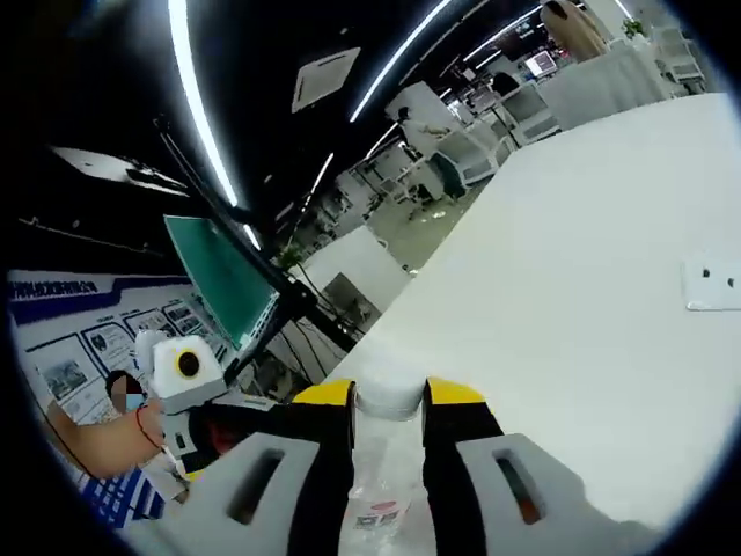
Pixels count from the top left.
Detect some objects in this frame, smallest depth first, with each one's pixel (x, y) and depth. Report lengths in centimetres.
green board: [232, 289]; 39.8 cm
white office chair: [533, 121]; 159.0 cm
white office chair: [477, 154]; 185.0 cm

